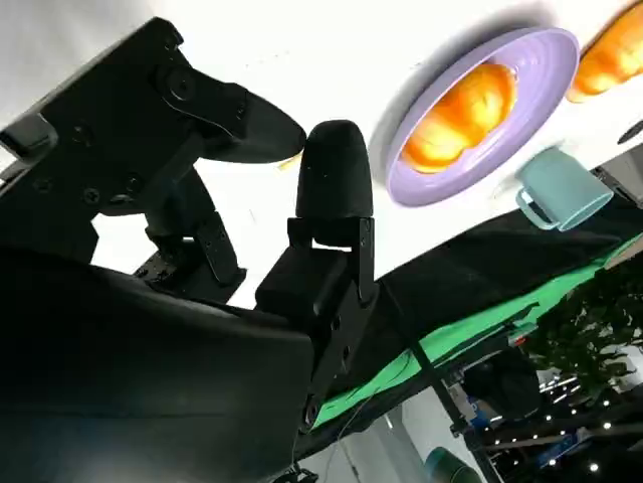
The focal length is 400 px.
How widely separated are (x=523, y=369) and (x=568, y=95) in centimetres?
276.3

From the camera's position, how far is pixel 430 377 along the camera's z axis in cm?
79.0

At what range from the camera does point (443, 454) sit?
53.16 inches

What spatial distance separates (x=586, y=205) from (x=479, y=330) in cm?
52.1

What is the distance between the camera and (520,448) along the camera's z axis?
15.756ft

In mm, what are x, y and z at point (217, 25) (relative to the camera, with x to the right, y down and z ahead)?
(-52, -110, 195)

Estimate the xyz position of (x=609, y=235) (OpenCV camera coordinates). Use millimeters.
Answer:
(678, -23, 920)

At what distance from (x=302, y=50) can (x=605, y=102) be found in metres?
0.456

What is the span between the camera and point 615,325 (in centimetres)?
313.3

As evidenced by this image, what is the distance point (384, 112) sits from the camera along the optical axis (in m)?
0.304

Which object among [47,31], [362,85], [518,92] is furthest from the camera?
[518,92]

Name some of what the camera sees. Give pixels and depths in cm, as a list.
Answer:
- lavender plate (548, 62): 34.4 cm
- teal mug (563, 192): 50.5 cm
- orange-and-white striped bread (461, 115): 30.3 cm

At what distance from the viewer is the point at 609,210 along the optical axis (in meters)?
0.959

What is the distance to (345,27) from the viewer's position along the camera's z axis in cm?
23.0

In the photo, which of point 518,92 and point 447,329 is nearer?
point 518,92

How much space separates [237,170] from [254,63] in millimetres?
78

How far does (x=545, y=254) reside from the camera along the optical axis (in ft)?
3.047

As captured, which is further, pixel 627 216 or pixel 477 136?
pixel 627 216
